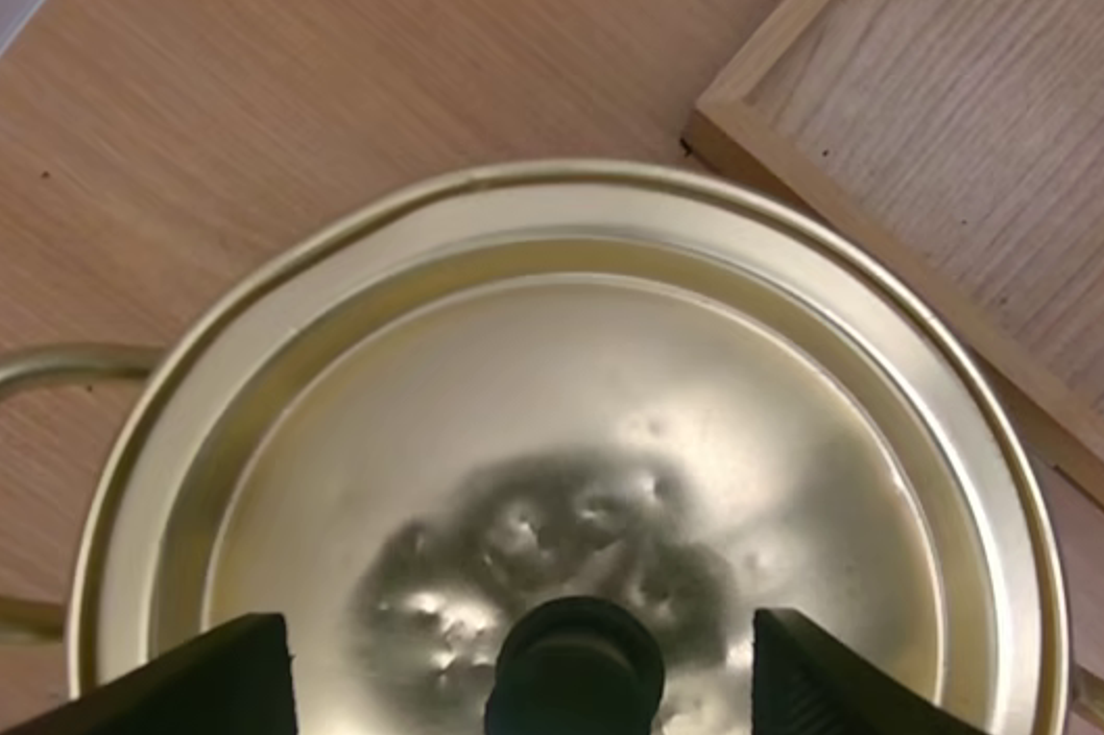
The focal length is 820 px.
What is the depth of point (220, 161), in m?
0.21
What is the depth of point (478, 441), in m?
0.14
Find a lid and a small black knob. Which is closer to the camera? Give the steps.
Lid: pixel (535, 385), depth ~ 14.1 cm
Small black knob: pixel (577, 694), depth ~ 11.2 cm
Depths: 11.2 < 14.1
Closer: small black knob
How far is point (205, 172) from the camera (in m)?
0.21
